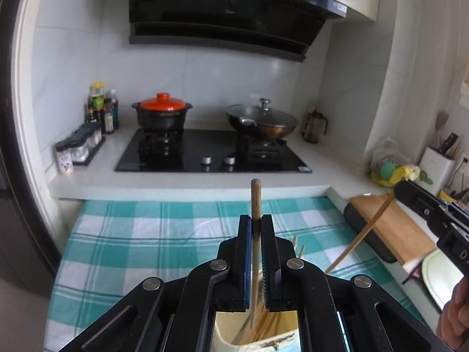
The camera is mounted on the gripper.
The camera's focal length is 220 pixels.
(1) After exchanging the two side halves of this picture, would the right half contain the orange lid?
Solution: Yes.
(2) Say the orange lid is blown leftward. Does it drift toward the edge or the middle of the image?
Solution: The edge.
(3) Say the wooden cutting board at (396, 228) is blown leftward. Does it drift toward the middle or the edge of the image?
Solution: The middle.
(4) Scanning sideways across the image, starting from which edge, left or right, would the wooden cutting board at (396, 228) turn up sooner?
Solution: Right.
